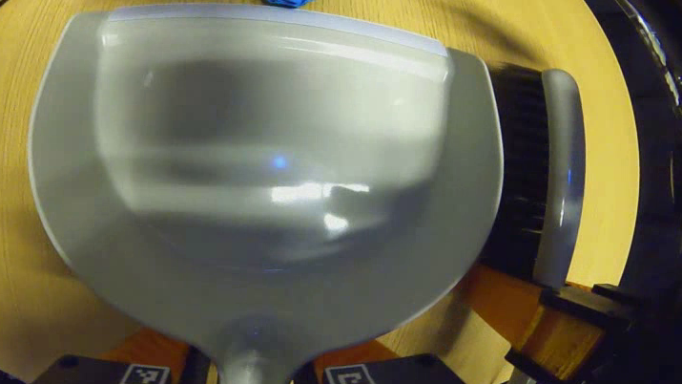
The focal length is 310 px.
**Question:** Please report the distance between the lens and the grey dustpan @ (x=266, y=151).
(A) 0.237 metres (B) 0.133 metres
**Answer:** (B) 0.133 metres

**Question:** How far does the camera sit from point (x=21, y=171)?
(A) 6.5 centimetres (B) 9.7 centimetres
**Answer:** (B) 9.7 centimetres

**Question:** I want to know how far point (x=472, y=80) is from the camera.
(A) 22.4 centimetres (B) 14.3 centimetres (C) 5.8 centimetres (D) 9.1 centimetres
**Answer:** (B) 14.3 centimetres

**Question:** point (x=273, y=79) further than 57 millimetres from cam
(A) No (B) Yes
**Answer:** (B) Yes

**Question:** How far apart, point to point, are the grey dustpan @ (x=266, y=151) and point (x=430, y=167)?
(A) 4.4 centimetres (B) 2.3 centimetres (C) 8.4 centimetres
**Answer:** (C) 8.4 centimetres

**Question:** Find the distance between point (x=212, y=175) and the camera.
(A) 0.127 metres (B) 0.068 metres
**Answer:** (A) 0.127 metres

